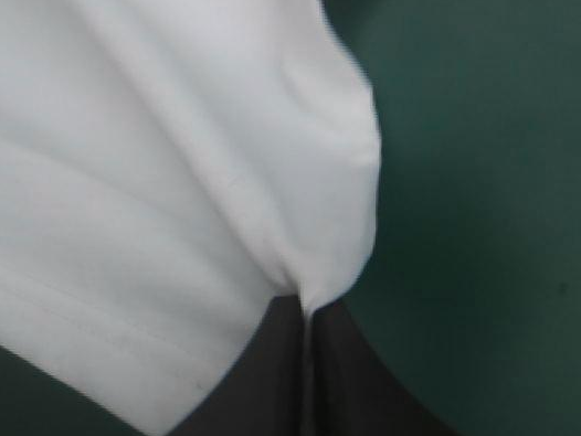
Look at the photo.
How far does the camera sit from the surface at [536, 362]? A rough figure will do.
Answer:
19 cm
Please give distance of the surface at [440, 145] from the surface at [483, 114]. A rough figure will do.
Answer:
2 cm
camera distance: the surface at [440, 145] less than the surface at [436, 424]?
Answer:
no
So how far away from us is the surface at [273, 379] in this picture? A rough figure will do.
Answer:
9 cm
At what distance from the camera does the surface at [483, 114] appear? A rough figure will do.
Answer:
19 cm
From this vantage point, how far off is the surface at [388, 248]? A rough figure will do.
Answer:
20 cm
